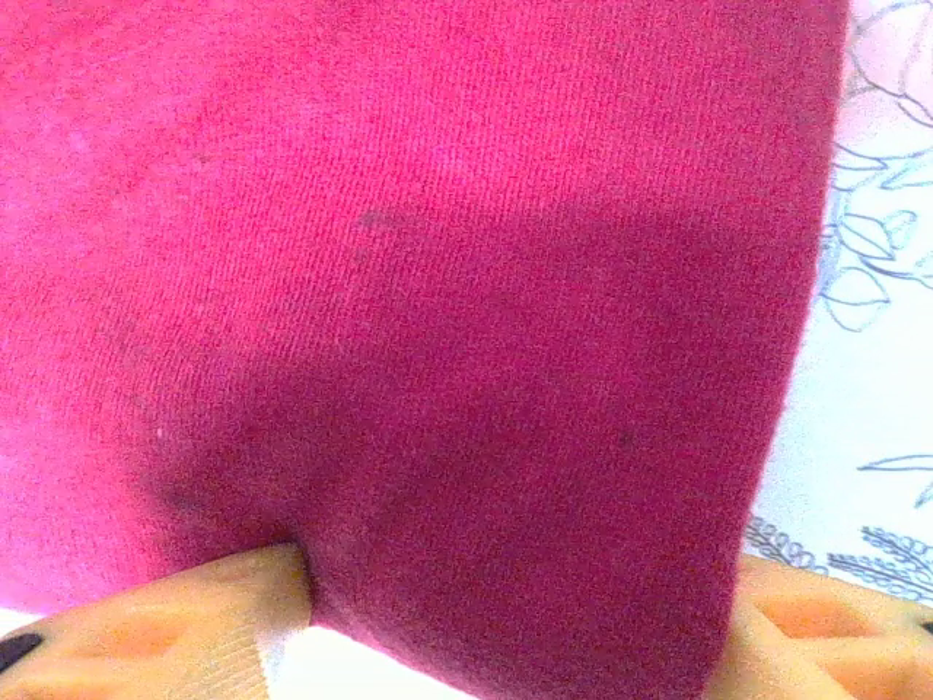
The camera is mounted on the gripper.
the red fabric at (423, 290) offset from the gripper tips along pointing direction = 15mm
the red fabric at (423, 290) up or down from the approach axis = up
